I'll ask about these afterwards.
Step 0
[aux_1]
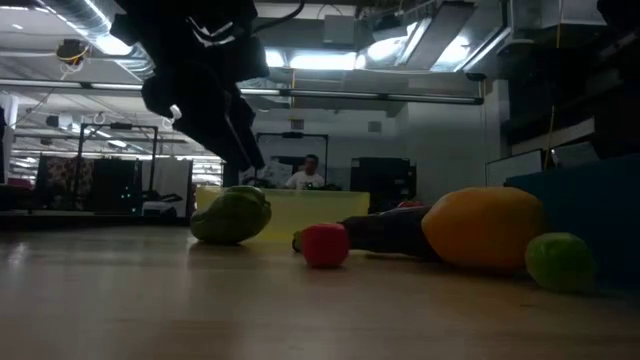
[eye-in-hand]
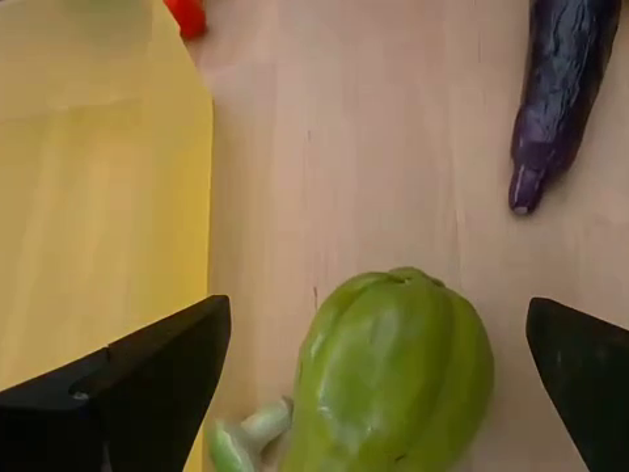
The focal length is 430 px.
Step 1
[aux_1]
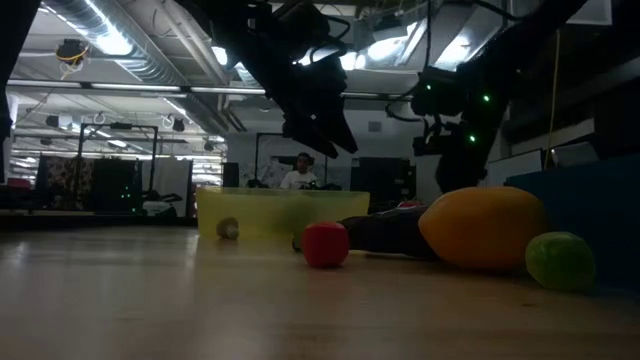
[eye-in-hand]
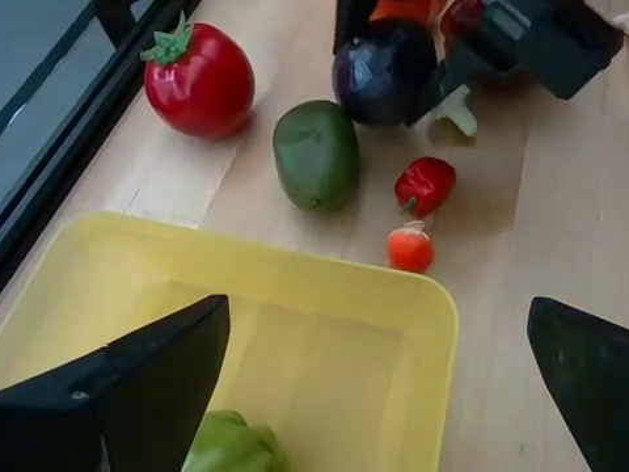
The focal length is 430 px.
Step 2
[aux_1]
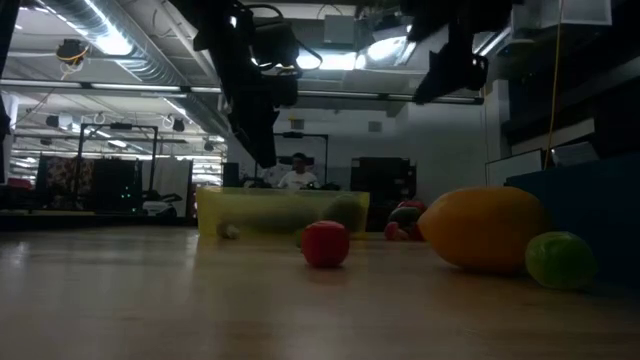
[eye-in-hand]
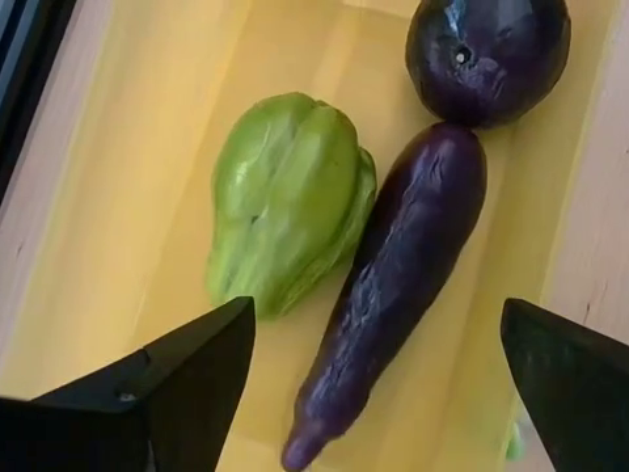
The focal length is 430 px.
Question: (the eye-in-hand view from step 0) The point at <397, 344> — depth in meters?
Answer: 0.133 meters

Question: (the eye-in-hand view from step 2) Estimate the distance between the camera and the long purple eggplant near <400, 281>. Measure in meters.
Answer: 0.179 meters

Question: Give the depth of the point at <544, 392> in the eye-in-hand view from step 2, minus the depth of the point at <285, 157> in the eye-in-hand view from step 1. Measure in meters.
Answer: -0.162 meters

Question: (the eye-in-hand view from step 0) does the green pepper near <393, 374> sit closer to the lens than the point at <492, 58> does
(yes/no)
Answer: Yes

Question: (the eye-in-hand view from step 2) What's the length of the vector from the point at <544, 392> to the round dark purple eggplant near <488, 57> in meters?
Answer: 0.130 meters

